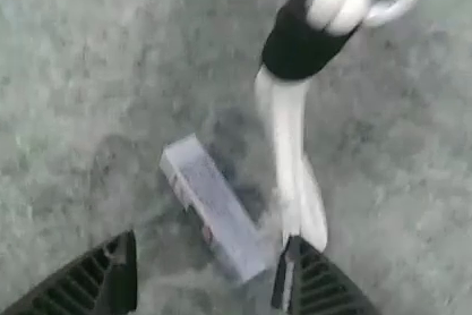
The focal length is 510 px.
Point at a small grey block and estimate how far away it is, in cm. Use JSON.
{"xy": [215, 207], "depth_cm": 19.2}
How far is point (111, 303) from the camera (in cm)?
11.8
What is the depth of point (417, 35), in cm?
23.4
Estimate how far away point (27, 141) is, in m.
0.210
